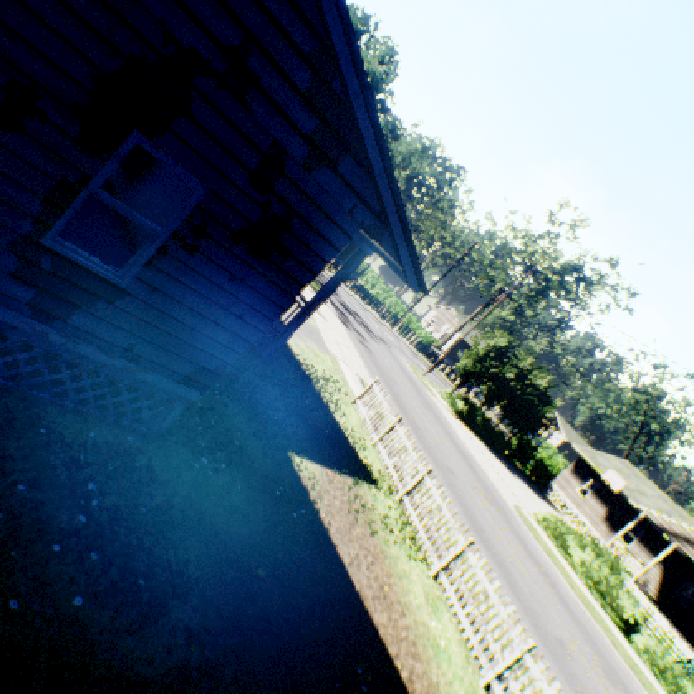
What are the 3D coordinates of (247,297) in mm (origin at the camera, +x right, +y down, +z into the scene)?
(-1370, -690, 7270)

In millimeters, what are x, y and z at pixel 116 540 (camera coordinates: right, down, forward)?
(-2562, 2152, 5938)

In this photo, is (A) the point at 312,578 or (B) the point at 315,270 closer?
(B) the point at 315,270

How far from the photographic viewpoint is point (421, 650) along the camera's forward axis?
9.41 meters

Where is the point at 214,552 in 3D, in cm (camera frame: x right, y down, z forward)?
(-177, 273, 715)

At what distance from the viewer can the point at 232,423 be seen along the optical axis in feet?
34.4

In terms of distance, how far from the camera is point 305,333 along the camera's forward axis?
2183cm

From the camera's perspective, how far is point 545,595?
18919 mm

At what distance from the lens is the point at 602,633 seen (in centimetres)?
2075

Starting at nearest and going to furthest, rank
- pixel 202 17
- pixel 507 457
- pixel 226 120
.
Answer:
1. pixel 202 17
2. pixel 226 120
3. pixel 507 457

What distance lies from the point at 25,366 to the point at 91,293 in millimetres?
1322

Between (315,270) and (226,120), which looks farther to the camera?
(315,270)

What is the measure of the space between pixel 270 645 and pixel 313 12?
7.31 meters

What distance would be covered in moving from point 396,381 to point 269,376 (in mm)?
17030

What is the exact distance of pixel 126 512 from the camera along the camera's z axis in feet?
21.2

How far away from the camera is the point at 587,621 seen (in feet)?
68.0

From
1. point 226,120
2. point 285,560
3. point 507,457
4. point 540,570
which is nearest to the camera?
point 226,120

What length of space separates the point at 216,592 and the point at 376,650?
3165mm

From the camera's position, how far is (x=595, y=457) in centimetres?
4396

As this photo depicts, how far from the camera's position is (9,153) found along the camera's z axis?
4.96m

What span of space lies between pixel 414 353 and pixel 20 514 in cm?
4933

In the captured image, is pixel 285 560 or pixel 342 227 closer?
pixel 342 227

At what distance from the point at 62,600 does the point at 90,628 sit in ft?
1.22
